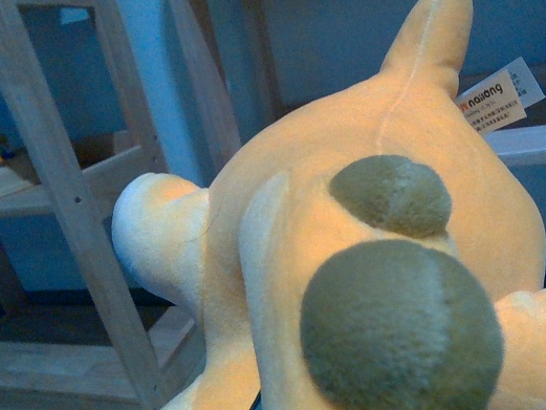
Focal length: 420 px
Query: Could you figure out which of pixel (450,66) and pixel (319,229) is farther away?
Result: Pixel (450,66).
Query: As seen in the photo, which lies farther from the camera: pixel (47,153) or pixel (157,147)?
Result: Pixel (157,147).
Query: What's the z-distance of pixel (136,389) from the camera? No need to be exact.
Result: 70 cm.
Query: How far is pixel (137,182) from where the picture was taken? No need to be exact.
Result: 17 cm.
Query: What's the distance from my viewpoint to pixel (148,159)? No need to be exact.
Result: 78 cm.
